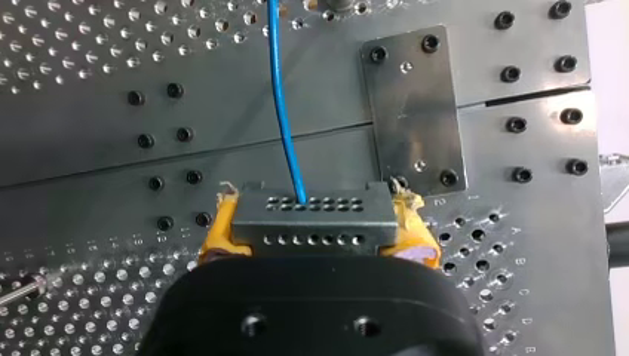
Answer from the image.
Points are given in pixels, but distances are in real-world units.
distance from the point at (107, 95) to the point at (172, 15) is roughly 7cm
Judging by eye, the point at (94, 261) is 35cm from the camera.
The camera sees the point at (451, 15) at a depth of 28cm.
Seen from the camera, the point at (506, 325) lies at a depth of 31cm.
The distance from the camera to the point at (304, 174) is 32cm.
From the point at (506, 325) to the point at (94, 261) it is 31cm.
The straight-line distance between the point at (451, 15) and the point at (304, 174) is 14cm.
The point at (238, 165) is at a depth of 31cm.
